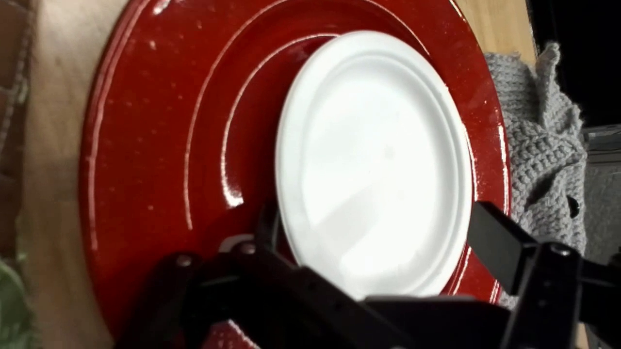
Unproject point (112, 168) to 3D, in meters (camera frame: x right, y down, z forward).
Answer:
(-0.061, -0.002, 0.110)

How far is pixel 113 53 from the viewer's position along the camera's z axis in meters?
0.110

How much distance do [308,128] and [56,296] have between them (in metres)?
0.108

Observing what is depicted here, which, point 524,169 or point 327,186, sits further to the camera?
point 524,169

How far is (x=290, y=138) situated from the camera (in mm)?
141

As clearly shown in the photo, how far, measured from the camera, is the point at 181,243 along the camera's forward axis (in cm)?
12.6

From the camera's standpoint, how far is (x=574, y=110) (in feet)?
0.836

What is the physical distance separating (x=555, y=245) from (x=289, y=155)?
3.83 inches

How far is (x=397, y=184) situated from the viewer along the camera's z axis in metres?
0.191

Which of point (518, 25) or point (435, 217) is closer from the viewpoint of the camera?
point (435, 217)

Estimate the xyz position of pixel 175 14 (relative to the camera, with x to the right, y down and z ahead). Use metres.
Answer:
(-0.047, -0.056, 0.125)

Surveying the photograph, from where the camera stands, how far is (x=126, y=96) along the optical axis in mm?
114

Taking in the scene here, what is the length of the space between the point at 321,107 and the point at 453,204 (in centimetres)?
10.0

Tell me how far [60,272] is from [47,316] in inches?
0.53

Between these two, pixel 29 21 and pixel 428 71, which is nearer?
pixel 29 21

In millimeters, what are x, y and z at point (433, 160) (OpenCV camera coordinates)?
(70, -8, 205)

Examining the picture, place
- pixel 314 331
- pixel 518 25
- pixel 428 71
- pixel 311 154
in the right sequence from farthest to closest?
pixel 518 25, pixel 428 71, pixel 311 154, pixel 314 331

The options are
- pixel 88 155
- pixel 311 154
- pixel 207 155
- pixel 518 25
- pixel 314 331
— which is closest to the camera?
pixel 314 331

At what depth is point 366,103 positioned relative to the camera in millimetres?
179

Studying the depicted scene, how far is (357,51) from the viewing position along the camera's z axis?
0.161 m

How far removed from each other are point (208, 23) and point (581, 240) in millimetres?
315

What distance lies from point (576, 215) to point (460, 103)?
0.409 ft

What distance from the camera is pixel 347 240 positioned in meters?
0.169
